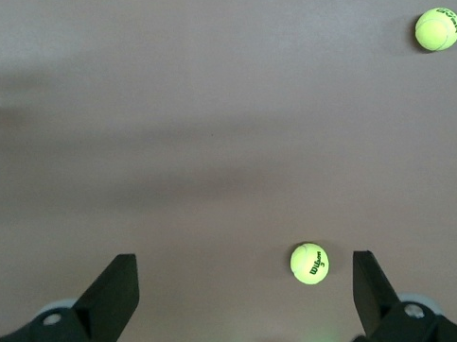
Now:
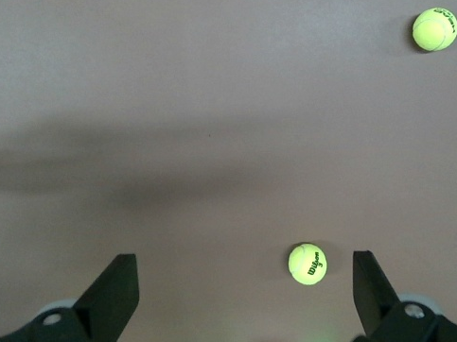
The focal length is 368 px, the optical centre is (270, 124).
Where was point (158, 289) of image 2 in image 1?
[160, 288]
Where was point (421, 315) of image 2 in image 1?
on the gripper
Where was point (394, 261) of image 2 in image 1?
[396, 261]
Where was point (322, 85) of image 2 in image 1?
[324, 85]
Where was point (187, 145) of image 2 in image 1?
[190, 144]
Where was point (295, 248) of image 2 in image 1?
[297, 248]
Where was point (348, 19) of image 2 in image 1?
[351, 19]
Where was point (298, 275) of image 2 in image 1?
[300, 274]
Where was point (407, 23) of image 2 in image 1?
[409, 23]
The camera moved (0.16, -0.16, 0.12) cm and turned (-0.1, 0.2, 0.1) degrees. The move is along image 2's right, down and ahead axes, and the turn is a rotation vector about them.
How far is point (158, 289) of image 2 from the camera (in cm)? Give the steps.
Match in image 1: (160, 288)
Lens distortion: small
With the camera's turn undone = (160, 288) rotated by (0.1, -0.2, -0.1) degrees = (159, 288)
Parallax in x = 159 - 158 = 1 px, too small to triangulate
Depth by eye ≈ 70.2 cm
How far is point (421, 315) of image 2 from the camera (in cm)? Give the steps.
Match in image 1: it moves with the camera, so can't triangulate
Depth by eye ≈ 10.2 cm
